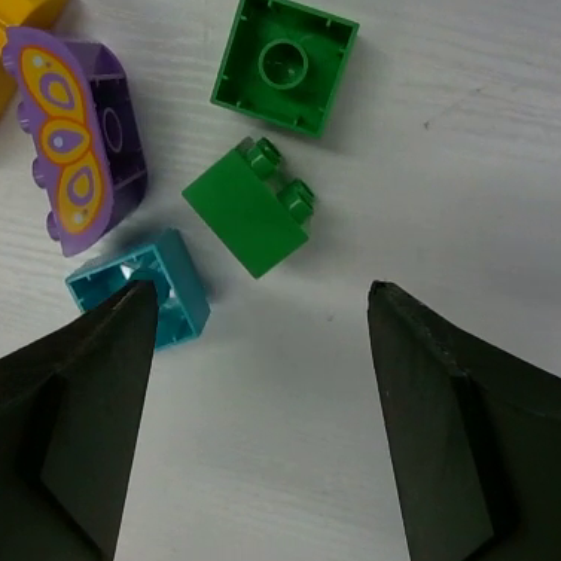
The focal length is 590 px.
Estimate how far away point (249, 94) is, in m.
0.163
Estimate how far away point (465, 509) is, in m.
0.076
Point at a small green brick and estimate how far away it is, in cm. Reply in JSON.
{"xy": [256, 210], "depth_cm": 15.6}
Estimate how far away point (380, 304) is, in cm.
13.2
